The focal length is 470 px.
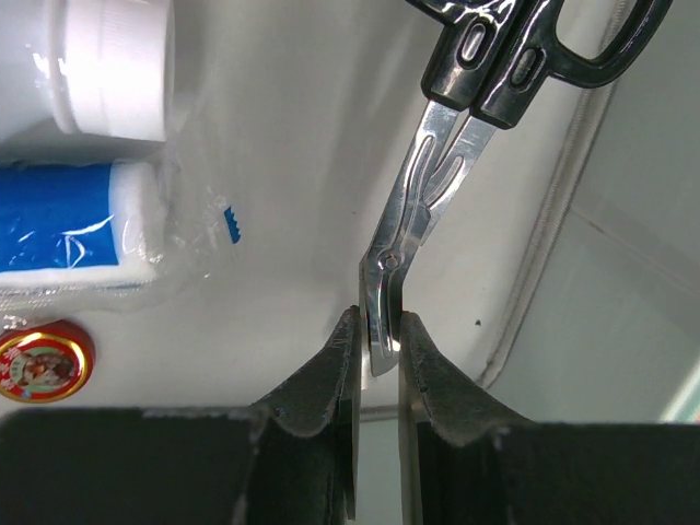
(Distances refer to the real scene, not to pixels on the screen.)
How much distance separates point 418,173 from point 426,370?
48 mm

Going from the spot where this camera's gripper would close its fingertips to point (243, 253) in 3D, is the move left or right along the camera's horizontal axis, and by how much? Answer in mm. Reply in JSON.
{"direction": "left", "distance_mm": 43}

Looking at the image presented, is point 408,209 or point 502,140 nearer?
point 408,209

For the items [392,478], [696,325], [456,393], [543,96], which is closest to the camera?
[456,393]

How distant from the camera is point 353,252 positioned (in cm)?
15.9

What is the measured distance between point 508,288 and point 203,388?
120 millimetres

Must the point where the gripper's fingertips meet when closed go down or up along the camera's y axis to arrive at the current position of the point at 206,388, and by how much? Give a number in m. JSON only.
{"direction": "down", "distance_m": 0.026}

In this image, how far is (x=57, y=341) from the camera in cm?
14.1

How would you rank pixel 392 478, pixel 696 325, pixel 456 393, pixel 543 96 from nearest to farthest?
1. pixel 456 393
2. pixel 696 325
3. pixel 543 96
4. pixel 392 478

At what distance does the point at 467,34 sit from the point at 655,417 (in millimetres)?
118

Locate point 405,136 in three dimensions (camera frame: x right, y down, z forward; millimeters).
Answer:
(17, -38, 143)

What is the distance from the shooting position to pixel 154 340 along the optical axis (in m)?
0.16

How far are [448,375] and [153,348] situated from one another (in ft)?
0.34

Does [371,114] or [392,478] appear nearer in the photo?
[371,114]

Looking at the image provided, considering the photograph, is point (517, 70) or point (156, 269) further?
point (156, 269)

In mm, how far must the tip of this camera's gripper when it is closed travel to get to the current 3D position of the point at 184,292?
62

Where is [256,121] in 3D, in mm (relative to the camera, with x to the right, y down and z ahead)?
(-25, -38, 131)

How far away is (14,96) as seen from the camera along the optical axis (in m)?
0.09

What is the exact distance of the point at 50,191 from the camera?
106 millimetres

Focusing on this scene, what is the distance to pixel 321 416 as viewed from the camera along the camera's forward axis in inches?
2.90

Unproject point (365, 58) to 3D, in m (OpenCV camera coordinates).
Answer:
(0.005, -0.056, 0.130)

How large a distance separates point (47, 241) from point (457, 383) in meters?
0.09

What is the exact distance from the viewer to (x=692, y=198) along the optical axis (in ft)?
0.39

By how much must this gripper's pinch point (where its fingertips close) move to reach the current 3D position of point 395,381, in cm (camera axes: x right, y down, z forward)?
(0.9, 3.0, 4.6)

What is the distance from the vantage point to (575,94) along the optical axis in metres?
0.15

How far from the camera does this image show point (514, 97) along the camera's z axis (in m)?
0.10

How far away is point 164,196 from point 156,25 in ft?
0.14
